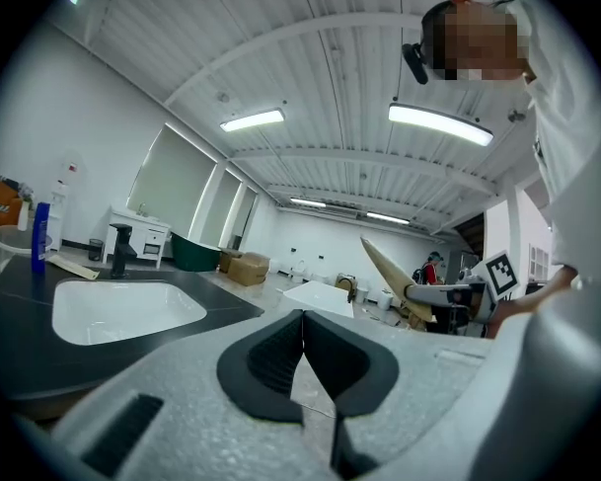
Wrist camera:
**Depth of the spot at pixel (370, 277) from the viewer?
A. 2.37 meters
B. 4.57 meters**
B

**Depth of the spot at pixel (441, 243) from the viewer?
A. 7.93 meters
B. 15.82 meters
C. 3.97 meters
D. 1.99 meters**
C

**Depth of the spot at pixel (374, 314) from the viewer?
A. 3.34 meters
B. 2.01 meters
C. 1.21 meters**
A

**Depth of the spot at pixel (201, 248) from the viewer?
A. 2.69 meters
B. 3.90 meters
C. 1.85 meters
D. 1.27 meters**
A

